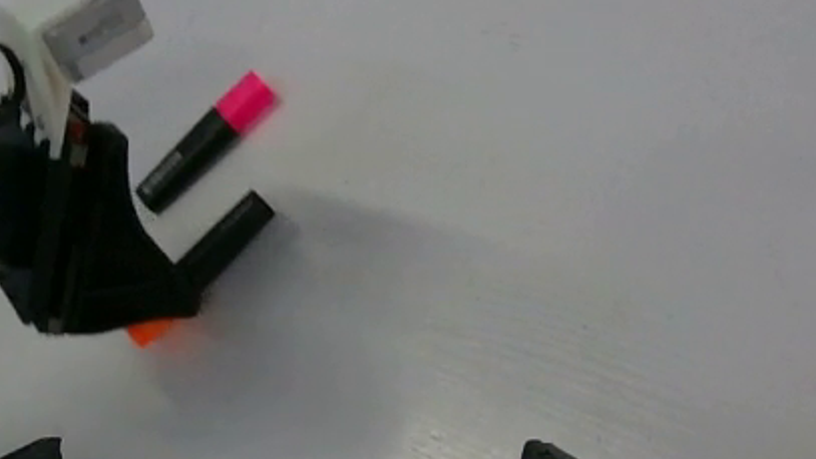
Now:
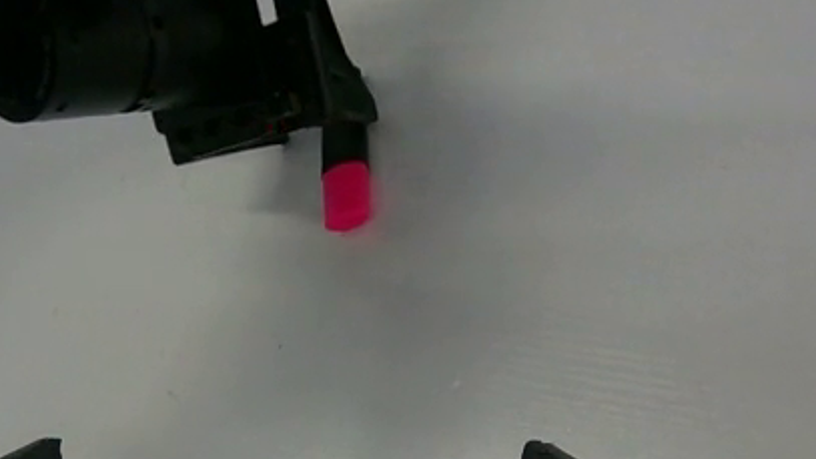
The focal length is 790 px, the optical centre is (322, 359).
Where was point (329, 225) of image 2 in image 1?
moved
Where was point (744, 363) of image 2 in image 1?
out of view
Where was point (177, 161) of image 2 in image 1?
moved
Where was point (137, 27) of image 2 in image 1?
moved
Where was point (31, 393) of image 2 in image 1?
hidden
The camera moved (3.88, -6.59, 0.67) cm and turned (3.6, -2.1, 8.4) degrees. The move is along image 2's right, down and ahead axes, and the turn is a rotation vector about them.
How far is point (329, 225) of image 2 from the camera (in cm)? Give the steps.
In image 1: it moved, so can't triangulate
Estimated depth ≈ 42.4 cm
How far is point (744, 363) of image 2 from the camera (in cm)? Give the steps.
In image 1: out of view, so can't triangulate
Estimated depth ≈ 29.9 cm
